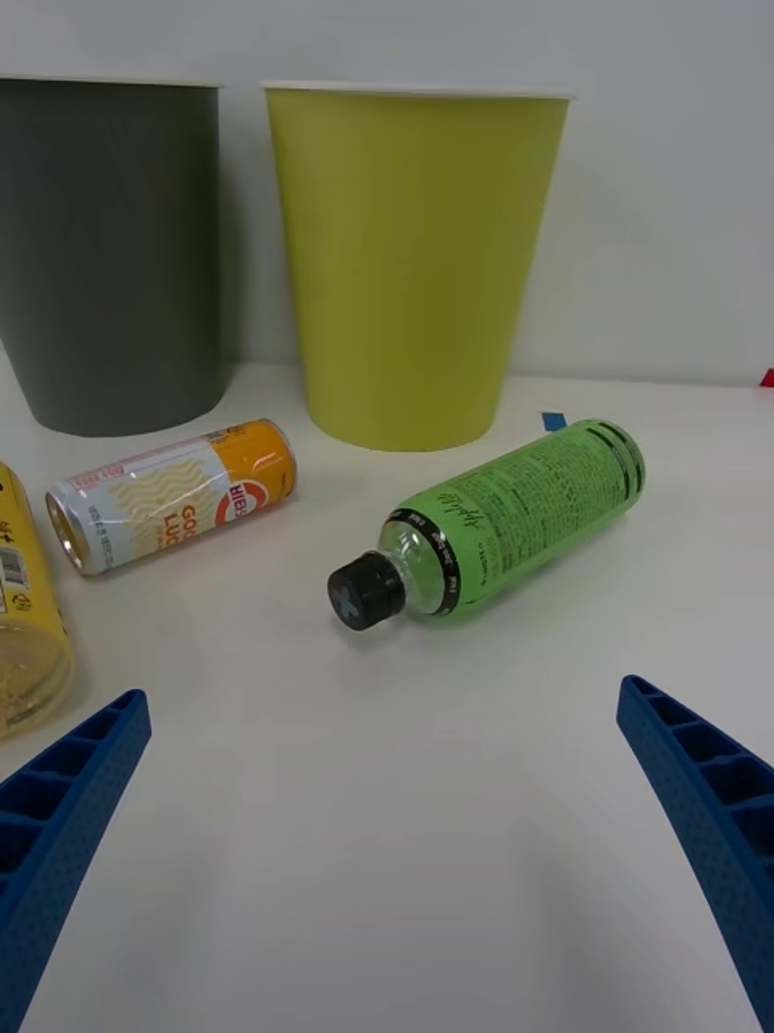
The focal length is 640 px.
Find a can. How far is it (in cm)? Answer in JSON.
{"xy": [168, 494], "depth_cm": 34.3}
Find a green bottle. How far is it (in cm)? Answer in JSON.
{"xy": [510, 515], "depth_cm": 30.7}
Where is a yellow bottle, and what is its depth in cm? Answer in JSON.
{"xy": [24, 622], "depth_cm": 23.6}
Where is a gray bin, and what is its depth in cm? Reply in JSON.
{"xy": [113, 259], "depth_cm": 41.2}
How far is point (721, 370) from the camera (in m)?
0.612
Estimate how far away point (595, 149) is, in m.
0.505
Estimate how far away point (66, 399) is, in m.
0.468
